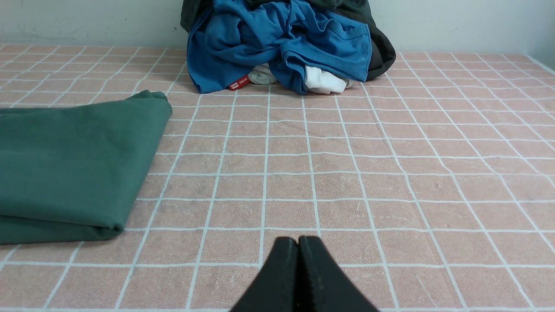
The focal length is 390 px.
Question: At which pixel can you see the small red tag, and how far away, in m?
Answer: <239, 83>, 0.588 m

